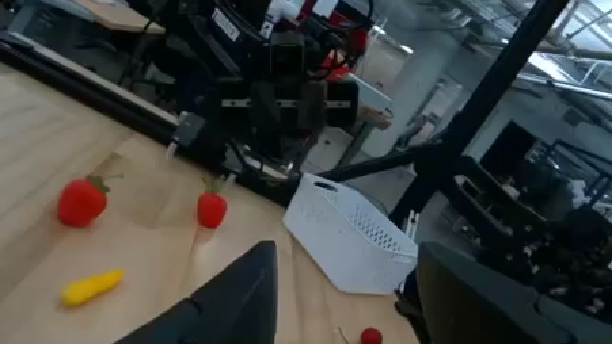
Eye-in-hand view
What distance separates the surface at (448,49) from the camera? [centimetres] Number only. 490.3
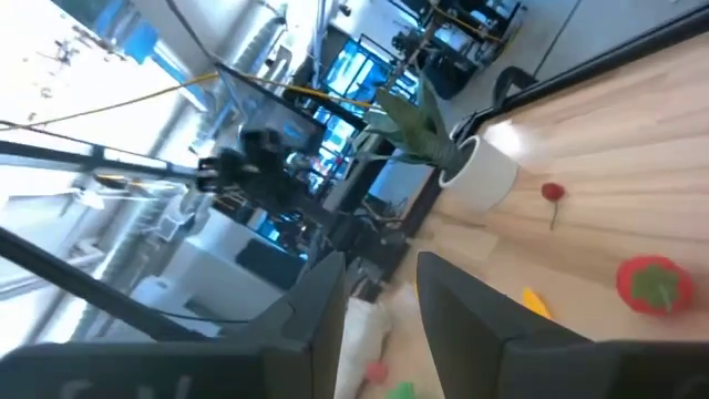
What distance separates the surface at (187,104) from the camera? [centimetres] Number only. 418.4
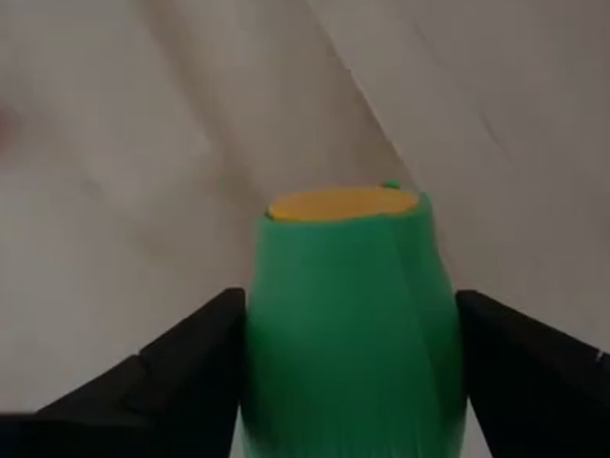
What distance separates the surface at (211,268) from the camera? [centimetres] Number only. 18.4
